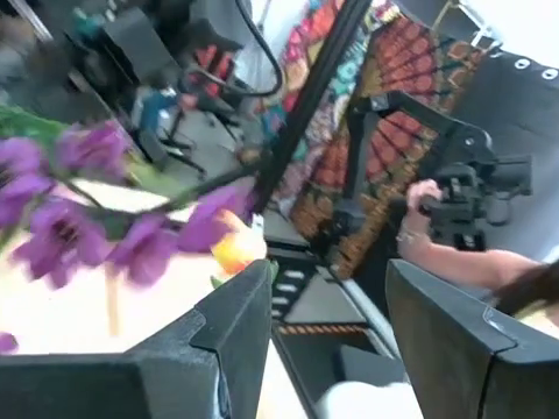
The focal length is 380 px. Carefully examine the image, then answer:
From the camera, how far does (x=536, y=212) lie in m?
1.69

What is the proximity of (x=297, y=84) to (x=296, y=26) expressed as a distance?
57.5cm

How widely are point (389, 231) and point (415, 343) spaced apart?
95.24 inches

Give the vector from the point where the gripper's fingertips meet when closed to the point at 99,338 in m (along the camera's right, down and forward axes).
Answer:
(-0.246, 0.146, 0.383)

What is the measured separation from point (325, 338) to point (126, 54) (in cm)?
190.4

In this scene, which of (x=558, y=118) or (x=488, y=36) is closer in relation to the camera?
(x=558, y=118)

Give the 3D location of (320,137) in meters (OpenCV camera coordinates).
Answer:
(0.326, -0.559, 2.942)

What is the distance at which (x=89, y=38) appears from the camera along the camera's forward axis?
0.30 metres

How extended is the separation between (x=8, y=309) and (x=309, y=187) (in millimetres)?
2554

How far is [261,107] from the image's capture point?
368.6 centimetres

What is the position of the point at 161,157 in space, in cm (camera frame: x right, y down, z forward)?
(-11.2, -4.9, 36.4)

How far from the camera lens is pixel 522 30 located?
78.55 inches

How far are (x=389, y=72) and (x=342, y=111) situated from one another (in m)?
0.43

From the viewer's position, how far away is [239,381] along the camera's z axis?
0.07 meters

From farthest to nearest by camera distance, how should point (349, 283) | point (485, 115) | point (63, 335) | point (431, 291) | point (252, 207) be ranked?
point (349, 283)
point (485, 115)
point (252, 207)
point (63, 335)
point (431, 291)

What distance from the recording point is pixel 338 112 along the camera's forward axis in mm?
2844

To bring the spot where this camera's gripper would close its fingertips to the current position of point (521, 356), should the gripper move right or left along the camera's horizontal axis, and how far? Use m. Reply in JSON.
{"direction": "right", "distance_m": 0.021}

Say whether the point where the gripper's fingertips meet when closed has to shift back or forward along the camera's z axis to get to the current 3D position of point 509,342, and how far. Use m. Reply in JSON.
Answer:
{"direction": "back", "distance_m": 0.050}

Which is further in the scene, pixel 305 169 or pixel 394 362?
pixel 305 169

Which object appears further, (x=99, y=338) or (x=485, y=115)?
(x=485, y=115)

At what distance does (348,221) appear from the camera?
86.4 centimetres

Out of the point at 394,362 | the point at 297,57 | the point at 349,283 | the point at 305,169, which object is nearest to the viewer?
the point at 394,362

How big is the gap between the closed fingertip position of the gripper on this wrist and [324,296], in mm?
2302

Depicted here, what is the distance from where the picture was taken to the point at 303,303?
217.9 centimetres

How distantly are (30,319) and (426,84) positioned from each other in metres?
2.41

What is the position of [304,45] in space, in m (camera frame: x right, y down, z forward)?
(0.223, -1.434, 3.303)

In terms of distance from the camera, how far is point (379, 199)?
2.49 meters
